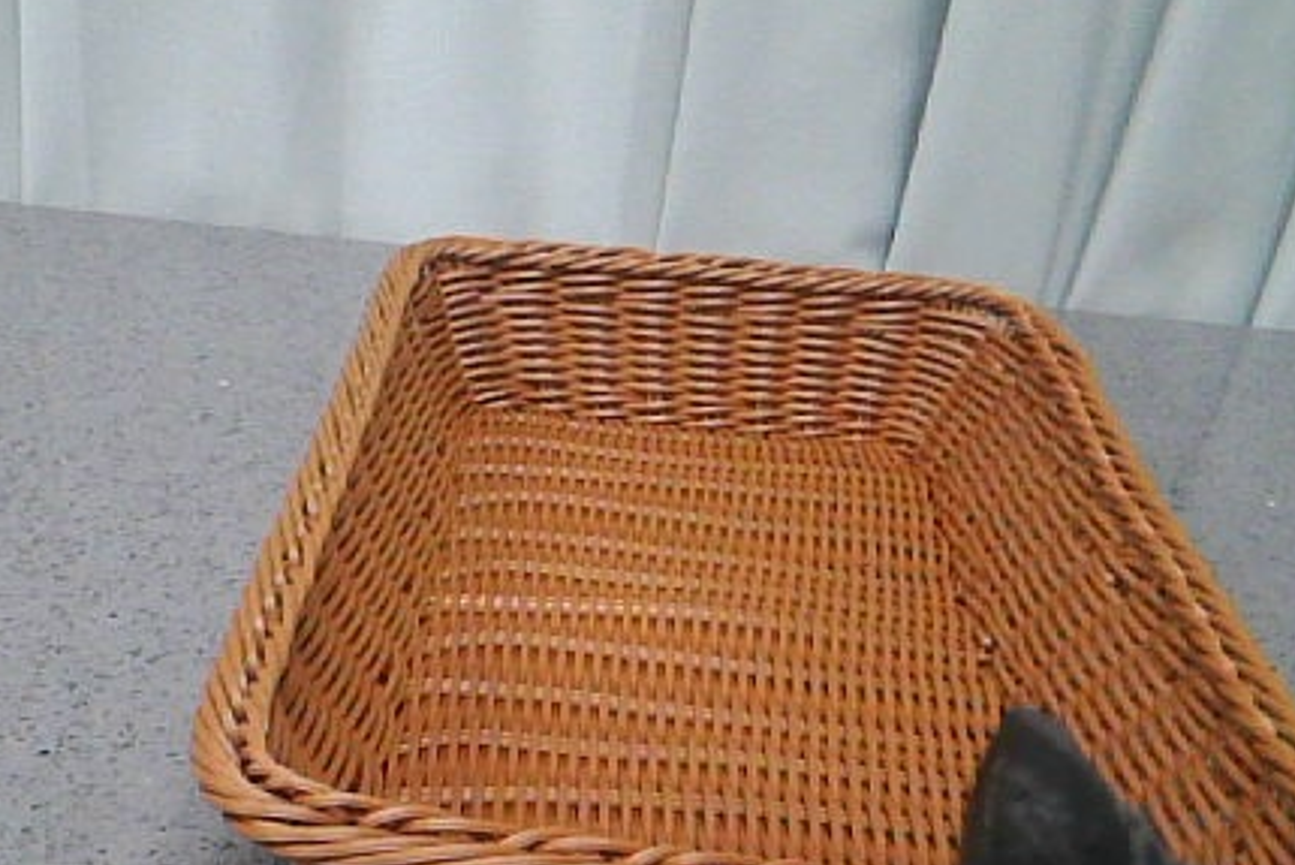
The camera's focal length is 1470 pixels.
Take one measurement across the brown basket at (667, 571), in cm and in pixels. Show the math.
Actual span ≈ 24.4 cm
Edges: (247, 590), (1277, 680)
Span in the image = sqrt((1277 - 247)^2 + (680 - 590)^2) = 1034 px
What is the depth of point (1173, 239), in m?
0.73
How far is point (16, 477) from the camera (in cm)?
51.0
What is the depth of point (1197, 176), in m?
0.72
